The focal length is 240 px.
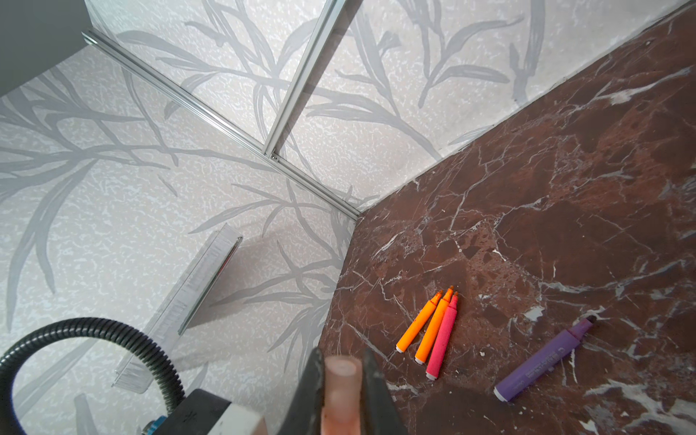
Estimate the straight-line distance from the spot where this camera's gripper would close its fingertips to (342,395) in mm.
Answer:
26

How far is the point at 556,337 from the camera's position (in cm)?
24.8

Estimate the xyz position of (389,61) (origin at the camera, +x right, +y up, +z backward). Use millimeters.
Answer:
(108, 315, -519)

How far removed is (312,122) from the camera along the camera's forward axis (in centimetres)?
70.5

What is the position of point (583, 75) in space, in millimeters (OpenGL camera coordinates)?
(388, 214, -388)

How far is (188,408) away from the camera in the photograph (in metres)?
0.13

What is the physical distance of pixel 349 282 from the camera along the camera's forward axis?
2.344 feet

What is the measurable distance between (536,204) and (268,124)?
27.55 inches

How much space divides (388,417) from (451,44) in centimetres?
57.4

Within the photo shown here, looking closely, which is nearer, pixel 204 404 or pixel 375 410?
pixel 375 410

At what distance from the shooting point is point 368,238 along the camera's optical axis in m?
0.76

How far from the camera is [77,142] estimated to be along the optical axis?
61.6 cm

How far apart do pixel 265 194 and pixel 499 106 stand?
679 millimetres

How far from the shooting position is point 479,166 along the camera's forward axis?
0.49 meters

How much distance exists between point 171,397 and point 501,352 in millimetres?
337

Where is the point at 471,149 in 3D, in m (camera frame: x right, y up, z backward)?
(0.292, 0.146, -0.540)

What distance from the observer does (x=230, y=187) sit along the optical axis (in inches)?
30.44

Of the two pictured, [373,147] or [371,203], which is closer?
[373,147]

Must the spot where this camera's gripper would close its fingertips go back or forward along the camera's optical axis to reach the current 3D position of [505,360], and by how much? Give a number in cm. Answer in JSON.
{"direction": "forward", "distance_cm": 19.4}

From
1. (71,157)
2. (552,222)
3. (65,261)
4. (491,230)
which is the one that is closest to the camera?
(552,222)

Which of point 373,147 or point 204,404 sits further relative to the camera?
point 373,147

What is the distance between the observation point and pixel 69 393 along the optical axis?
1.601 ft

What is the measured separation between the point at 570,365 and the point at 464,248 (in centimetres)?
20.0

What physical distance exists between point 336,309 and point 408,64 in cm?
59.9

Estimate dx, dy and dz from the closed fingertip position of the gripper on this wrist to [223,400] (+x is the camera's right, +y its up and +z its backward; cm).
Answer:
(-6.1, -3.9, -3.6)

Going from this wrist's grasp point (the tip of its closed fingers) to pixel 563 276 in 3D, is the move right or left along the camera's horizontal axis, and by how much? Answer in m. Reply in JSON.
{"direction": "right", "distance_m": 0.259}

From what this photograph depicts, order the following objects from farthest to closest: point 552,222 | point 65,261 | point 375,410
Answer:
point 65,261 > point 552,222 > point 375,410
